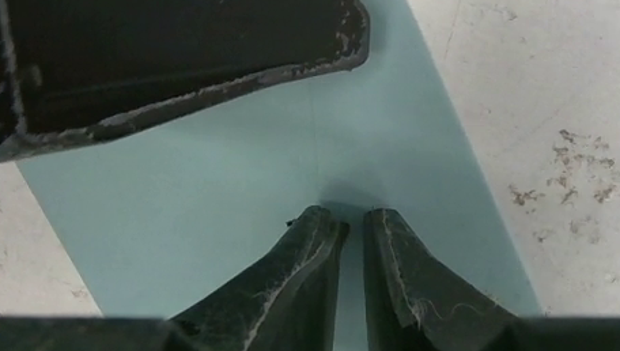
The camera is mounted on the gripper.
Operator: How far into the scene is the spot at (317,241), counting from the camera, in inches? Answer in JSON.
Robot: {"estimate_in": 4.8}
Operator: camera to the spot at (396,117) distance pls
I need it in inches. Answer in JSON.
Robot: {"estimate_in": 5.7}
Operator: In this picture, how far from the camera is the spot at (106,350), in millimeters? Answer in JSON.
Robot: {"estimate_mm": 34}
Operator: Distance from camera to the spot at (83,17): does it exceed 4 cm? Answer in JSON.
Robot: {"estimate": true}
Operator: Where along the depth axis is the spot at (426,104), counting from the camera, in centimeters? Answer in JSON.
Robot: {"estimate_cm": 14.3}
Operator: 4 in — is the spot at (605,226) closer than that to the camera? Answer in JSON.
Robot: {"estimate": false}
